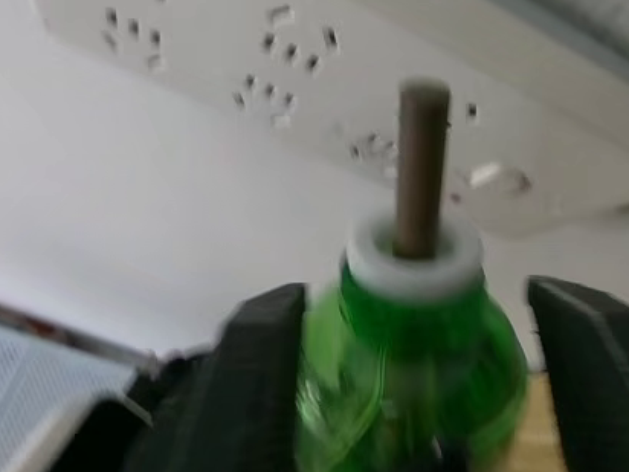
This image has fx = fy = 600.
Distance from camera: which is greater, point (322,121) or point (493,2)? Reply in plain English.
It's point (322,121).
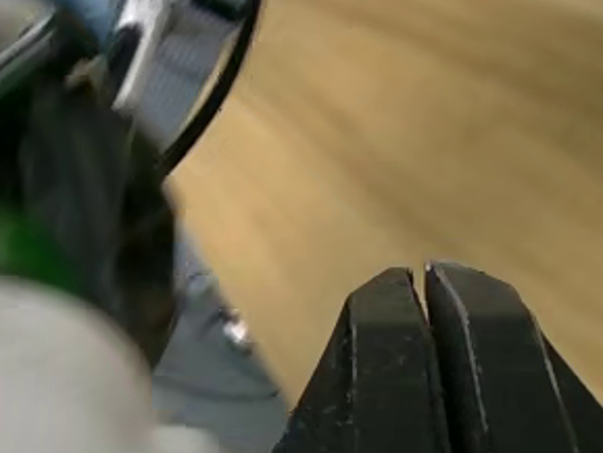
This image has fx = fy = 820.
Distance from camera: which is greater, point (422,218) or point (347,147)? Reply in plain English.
It's point (347,147).
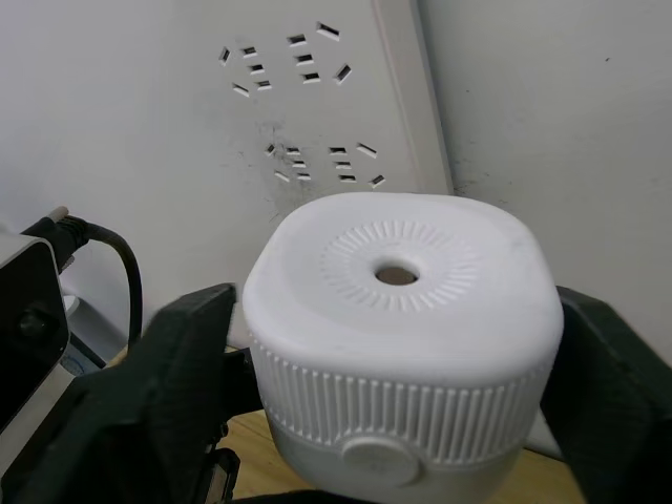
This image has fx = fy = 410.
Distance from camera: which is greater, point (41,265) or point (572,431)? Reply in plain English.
It's point (41,265).
